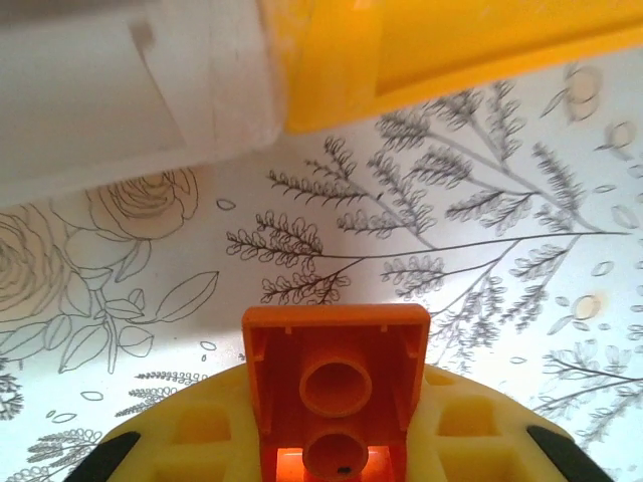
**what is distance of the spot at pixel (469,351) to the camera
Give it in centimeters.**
12.5 cm

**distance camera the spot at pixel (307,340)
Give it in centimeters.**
7.4 cm

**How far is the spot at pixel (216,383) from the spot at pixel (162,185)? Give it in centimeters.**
4.9 cm

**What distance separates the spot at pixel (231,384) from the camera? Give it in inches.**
3.2 in

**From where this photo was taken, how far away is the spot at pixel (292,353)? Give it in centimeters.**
7.6 cm

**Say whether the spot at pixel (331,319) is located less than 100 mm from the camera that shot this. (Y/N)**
Y

